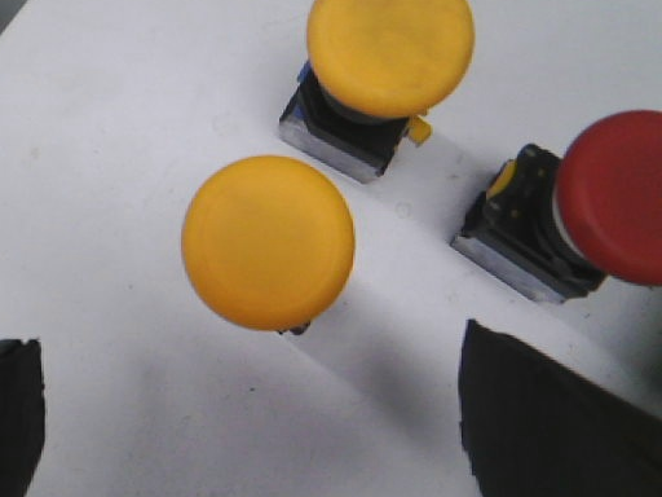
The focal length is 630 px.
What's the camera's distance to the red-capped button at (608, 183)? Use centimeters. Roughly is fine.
14 centimeters
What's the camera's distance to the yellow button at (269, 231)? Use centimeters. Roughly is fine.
14 centimeters
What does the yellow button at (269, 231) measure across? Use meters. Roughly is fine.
0.04 meters
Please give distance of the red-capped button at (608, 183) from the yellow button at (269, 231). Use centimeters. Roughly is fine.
7 centimeters
